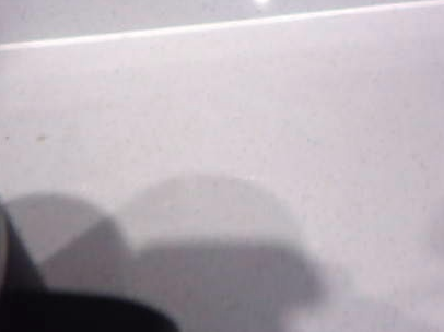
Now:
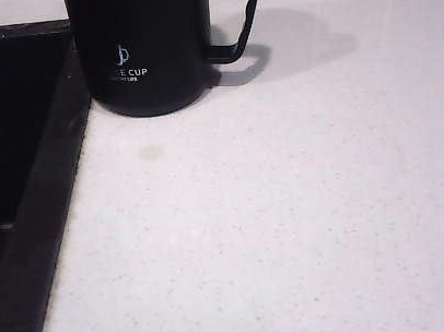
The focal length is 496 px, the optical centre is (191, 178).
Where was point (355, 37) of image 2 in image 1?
[351, 279]
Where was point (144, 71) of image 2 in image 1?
out of view
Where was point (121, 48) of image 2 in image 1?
out of view
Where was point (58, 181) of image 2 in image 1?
out of view
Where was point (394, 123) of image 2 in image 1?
out of view
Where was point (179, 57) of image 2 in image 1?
out of view
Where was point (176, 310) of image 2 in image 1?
out of view
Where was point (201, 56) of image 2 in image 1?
out of view
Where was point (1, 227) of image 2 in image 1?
out of view
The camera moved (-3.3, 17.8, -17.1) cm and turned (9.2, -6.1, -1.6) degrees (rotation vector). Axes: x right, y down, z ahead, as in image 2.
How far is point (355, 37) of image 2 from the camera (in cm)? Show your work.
Same point in image 1: (351, 279)
Lens distortion: small
Without the rotation = (351, 279) rotated by (-9.2, 6.1, 1.6) degrees = (417, 378)
Disparity in y = 378 - 37 = 341 px
Pixels from centre = 378 - 178 = 200 px
Depth = (focal length * move down - pixels from centre * move ahead) / disparity = (496 * 17.8 - 200 * (-17.1)) / 341 = (8828.8 - (-3420)) / 341 = 12248.8 / 341 = 35.9 cm
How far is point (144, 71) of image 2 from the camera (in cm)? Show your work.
Same point in image 1: out of view, so can't triangulate
Depth ~ 27.8 cm
